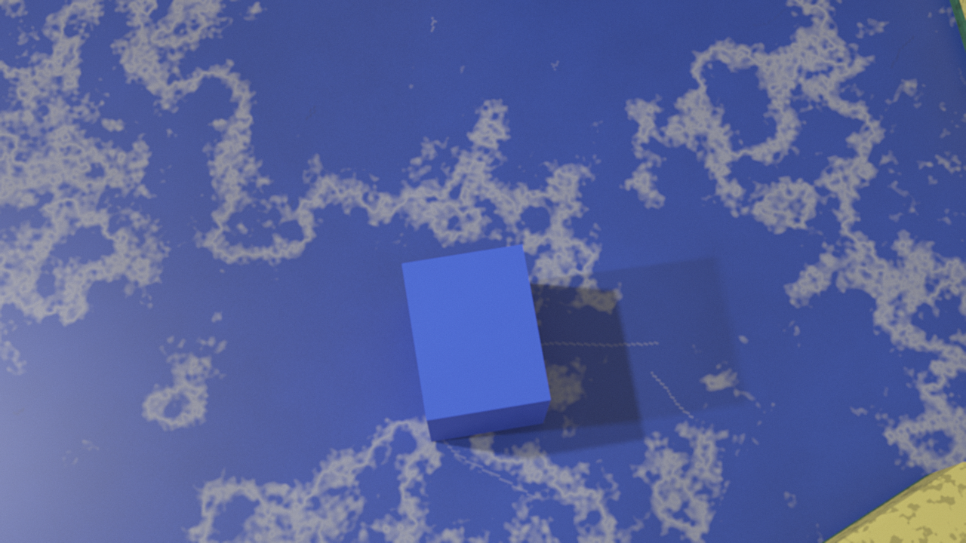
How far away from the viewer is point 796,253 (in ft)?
1.416

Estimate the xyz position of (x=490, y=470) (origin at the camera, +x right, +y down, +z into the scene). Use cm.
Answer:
(0.2, 6.1, 41.3)

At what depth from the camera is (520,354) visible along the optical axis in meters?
0.378

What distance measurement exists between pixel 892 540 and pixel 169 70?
270mm

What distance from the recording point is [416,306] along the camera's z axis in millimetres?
381

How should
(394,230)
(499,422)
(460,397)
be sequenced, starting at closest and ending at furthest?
(460,397), (499,422), (394,230)

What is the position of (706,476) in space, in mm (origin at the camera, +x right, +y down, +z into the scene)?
(69, 63, 413)

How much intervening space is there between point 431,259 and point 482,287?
17 mm

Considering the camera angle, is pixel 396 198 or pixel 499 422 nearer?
pixel 499 422

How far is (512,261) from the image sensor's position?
1.263ft

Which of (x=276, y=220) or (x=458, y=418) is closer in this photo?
(x=458, y=418)

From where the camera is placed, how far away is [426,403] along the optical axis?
374mm

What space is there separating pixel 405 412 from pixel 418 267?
0.184 ft

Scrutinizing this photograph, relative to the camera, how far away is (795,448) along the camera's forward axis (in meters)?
0.415

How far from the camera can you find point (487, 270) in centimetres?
38.4

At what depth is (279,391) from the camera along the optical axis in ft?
1.375

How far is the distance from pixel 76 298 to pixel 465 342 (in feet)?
0.437

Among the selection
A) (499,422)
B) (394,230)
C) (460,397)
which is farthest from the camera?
(394,230)

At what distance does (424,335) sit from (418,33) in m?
0.121

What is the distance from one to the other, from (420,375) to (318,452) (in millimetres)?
57

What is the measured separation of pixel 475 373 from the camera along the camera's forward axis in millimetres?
377

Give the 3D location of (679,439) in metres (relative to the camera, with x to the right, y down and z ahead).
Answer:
(0.061, 0.052, 0.416)

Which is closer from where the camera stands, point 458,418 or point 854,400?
point 458,418
